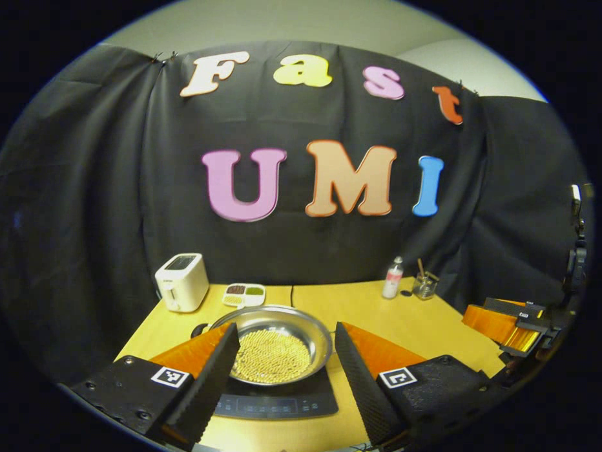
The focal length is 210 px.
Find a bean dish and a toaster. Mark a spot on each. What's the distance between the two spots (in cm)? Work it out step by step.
Bean dish: at (244, 294), depth ≈ 73.8 cm
Toaster: at (181, 282), depth ≈ 56.5 cm
Offset in the image plane ≈ 18.6 cm
Depth offset = 73.8 − 56.5 = 17.3 cm
Distance = √(offset in the image plane² + depth offset²) = √(18.6² + 17.3²) = 25.4 cm
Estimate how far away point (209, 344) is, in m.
0.105
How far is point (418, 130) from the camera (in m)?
0.651
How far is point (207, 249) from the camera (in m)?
0.764
